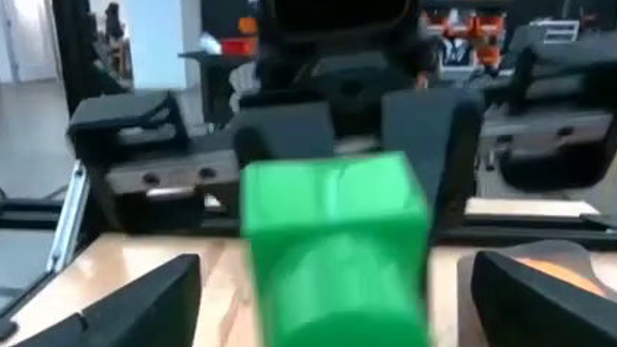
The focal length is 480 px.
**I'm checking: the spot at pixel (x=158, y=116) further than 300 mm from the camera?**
No.

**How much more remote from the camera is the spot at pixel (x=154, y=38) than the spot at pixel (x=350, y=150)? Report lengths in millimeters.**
4588

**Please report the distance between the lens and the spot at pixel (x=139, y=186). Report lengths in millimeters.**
168

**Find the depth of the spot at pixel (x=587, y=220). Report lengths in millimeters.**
678

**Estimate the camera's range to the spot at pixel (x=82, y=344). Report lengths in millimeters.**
61

